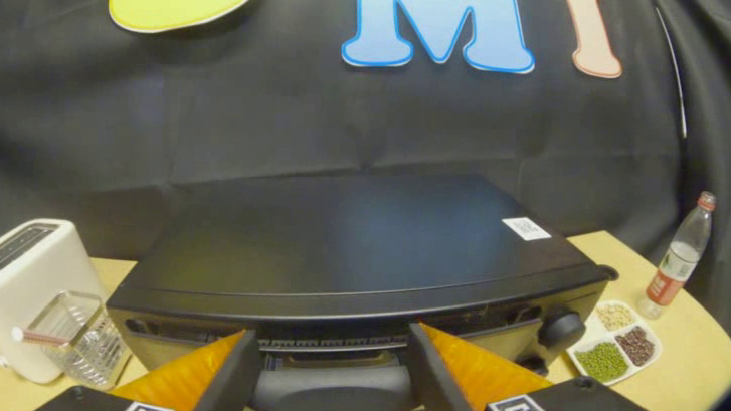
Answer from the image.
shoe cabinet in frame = False
Distance (the spot at pixel (287, 56), the spot at pixel (453, 385)) (cm) = 48.1
oven pixel = (353, 265)
